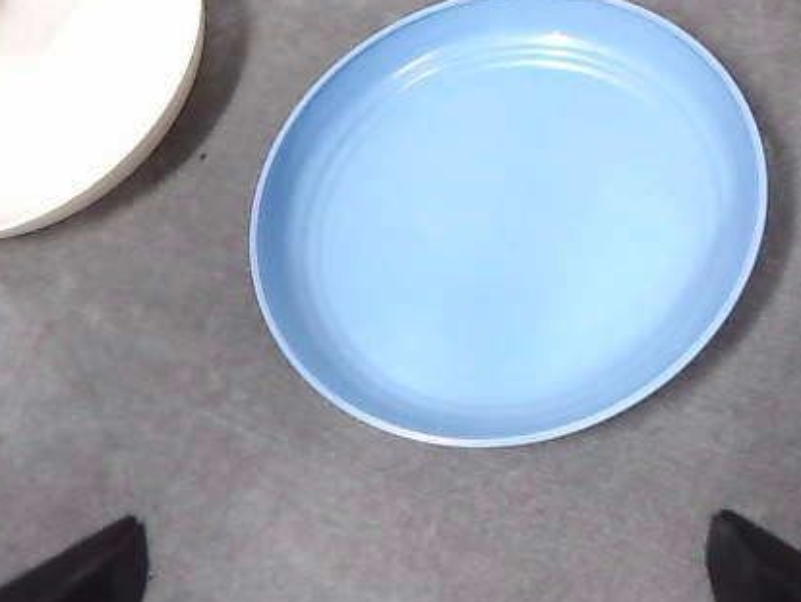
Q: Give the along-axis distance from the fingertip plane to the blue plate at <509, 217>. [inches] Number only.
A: 9.6
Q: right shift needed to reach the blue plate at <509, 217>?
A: Yes.
